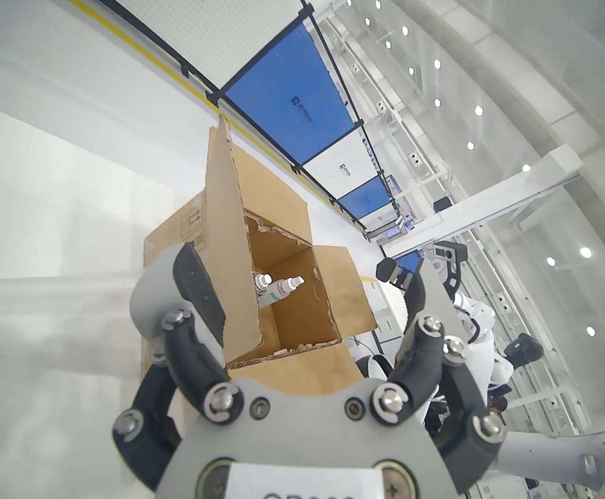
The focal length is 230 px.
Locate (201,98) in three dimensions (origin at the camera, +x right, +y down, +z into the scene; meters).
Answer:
(-0.971, -1.376, 1.988)

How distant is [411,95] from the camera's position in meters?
6.90

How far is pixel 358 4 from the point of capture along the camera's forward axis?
233.60 inches

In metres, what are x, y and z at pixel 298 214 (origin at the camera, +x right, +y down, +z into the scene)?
(-0.023, -0.085, 0.546)

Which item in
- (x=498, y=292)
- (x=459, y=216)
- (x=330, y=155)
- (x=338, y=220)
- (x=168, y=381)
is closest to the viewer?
(x=168, y=381)

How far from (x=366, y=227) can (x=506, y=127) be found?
447.5cm

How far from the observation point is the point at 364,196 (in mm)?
4865

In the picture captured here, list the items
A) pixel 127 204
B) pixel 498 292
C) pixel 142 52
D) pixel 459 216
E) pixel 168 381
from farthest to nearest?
pixel 498 292, pixel 459 216, pixel 142 52, pixel 127 204, pixel 168 381

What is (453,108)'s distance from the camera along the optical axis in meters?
6.44

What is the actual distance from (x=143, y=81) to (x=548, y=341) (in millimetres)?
9684

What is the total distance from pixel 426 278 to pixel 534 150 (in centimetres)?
801.8

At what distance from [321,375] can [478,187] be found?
24.901 feet

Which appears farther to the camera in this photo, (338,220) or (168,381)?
(338,220)

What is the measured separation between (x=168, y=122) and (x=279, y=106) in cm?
136.2

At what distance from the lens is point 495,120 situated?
5.71 metres

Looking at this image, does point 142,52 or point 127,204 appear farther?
point 142,52

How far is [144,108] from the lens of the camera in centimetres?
134.8

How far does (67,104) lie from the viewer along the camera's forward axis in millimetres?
927

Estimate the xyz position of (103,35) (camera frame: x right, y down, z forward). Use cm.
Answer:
(-128.9, -134.9, 125.4)

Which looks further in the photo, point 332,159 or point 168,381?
point 332,159

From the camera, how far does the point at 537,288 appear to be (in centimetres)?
598.1

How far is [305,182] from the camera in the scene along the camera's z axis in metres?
3.70

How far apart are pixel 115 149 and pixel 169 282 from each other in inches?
56.69
